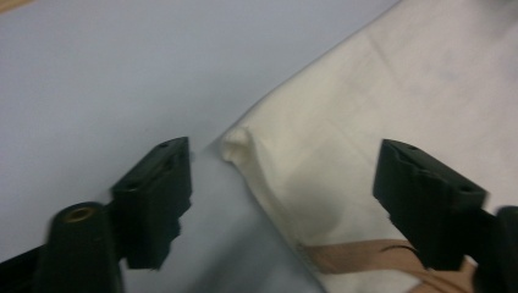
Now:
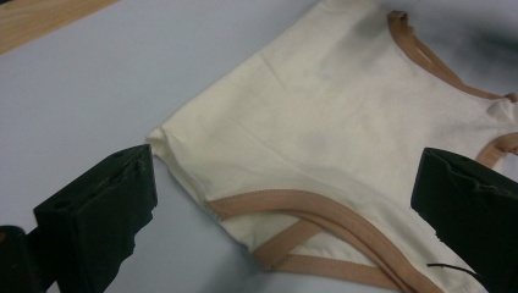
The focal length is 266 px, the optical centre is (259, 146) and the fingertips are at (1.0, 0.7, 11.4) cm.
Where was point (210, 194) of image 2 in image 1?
[309, 236]
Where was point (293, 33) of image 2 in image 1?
[411, 10]
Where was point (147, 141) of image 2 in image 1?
[223, 143]
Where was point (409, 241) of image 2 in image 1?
out of view
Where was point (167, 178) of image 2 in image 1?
[243, 194]
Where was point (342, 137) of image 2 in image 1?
[473, 165]
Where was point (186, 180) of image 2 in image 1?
[274, 207]
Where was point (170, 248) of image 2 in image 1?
out of view
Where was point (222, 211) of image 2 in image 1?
[327, 266]
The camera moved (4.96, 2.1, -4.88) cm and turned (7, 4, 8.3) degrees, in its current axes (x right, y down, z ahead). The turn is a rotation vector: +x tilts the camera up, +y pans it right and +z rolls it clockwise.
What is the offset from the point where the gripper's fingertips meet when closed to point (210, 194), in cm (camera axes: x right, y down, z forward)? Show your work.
Same point in image 1: (309, 236)
Lens distortion: small
Without the rotation = (309, 236) rotated by (-7, -4, -8.3) degrees = (307, 265)
Shift in x = 307 - 210 = 97 px
Pixels from centre = 307 - 259 = 48 px
Depth = (focal length * move right - pixels from centre * move ahead) / shift = (266 * 4.96 - 48 * (-4.88)) / 97 = (1319.36 - (-234.24)) / 97 = 1553.6 / 97 = 16.0 cm
Right of the camera = (x - centre x) * depth / focal length = (210 - 259) * 16.0 / 266 = -2.9 cm
Down from the camera = (y - centre y) * depth / focal length = (194 - 146) * 16.0 / 266 = 2.9 cm
From the fingertips = (right, down, depth) - fingertips = (-2.9, 2.9, 16.0) - (1.0, 0.7, 11.4) = (-3.9, 2.2, 4.6) cm
Between the fingers? no
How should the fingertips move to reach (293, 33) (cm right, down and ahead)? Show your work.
Same point in image 1: (411, 10)
Lens distortion: small
Without the rotation = (411, 10) rotated by (-7, -4, -8.3) degrees = (363, 35)
Shift in x = 363 - 293 = 70 px
Pixels from centre = 363 - 259 = 104 px
Depth = (focal length * move right - pixels from centre * move ahead) / shift = (266 * 4.96 - 104 * (-4.88)) / 70 = (1319.36 - (-507.52)) / 70 = 1826.88 / 70 = 26.1 cm
Right of the camera = (x - centre x) * depth / focal length = (293 - 259) * 26.1 / 266 = 3.3 cm
Down from the camera = (y - centre y) * depth / focal length = (33 - 146) * 26.1 / 266 = -11.1 cm
From the fingertips = (right, down, depth) - fingertips = (3.3, -11.1, 26.1) - (1.0, 0.7, 11.4) = (2.3, -11.8, 14.7) cm
Between the fingers? no
